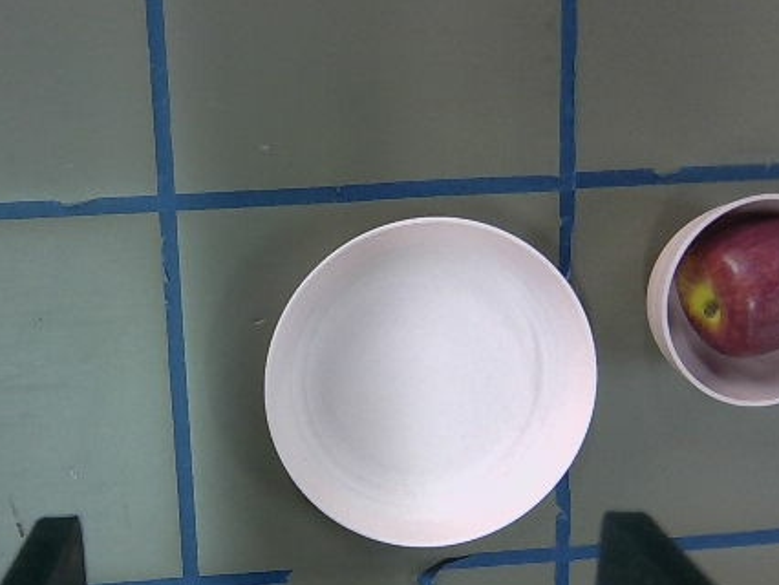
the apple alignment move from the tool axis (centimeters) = right by 24.1, then up by 0.3
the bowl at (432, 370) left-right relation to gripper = right
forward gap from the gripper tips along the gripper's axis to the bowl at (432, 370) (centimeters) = 36.2
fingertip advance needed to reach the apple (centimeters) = 31.6
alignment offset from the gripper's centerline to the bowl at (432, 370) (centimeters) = right by 7.5, then down by 6.1
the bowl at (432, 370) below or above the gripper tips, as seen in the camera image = above
